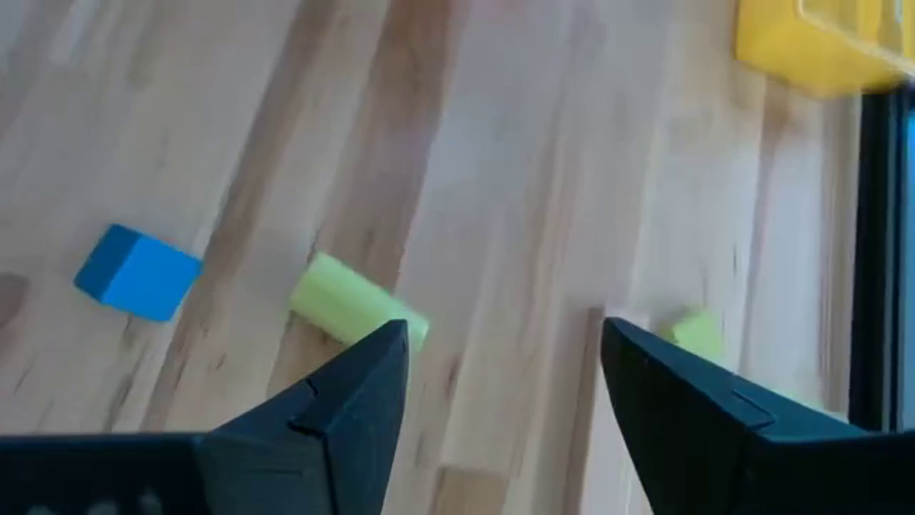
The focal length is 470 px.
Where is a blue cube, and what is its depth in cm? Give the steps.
Pixel: (137, 273)
Opposite edges: (121, 309), (154, 239)
Size in pixels = √((154 − 121)² + (309 − 239)²) = 77 px
Physical size ≈ 3.0 cm
Depth = focal length × physical size ÷ size in pixels = 470 × 3.0 ÷ 77 = 18.3 cm
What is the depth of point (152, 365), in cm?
19.7
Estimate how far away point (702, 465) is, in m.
0.068
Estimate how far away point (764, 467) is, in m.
0.056
